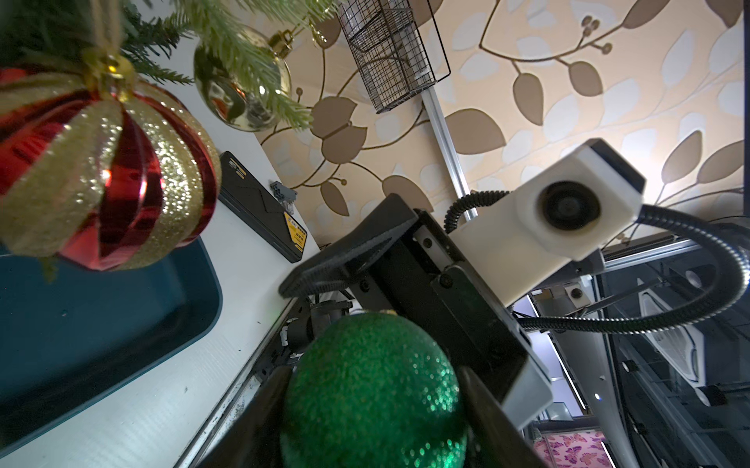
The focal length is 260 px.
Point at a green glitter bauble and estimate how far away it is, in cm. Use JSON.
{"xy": [373, 410], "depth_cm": 6.6}
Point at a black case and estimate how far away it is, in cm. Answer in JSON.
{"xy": [246, 197], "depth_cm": 51.5}
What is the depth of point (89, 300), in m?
0.288
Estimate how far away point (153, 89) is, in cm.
9.8
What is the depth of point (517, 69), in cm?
54.1
